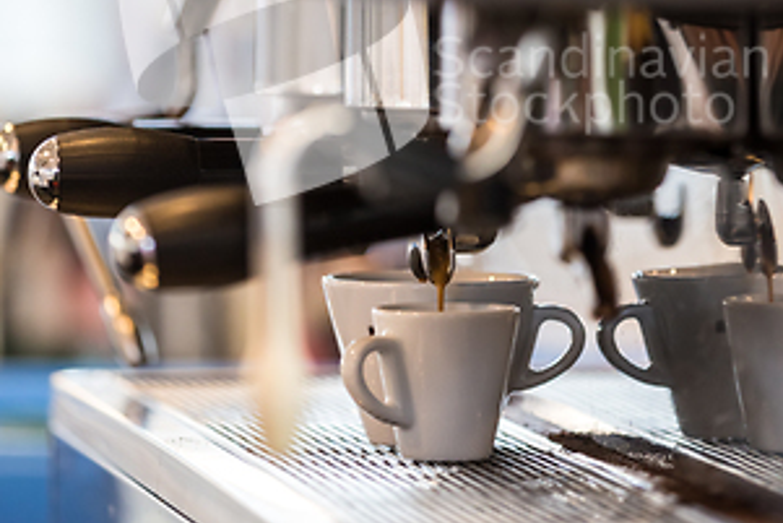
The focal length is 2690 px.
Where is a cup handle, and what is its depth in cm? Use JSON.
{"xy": [360, 381], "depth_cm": 113.0}
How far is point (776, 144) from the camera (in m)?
0.96
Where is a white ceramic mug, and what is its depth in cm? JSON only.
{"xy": [461, 290], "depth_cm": 119.5}
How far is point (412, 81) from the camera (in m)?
1.01
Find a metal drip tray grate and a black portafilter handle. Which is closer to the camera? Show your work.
Metal drip tray grate: at (466, 500), depth ≈ 103.3 cm
Black portafilter handle: at (225, 232), depth ≈ 89.7 cm
Comparison: 89.7 < 103.3
Closer: black portafilter handle
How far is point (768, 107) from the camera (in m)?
0.96
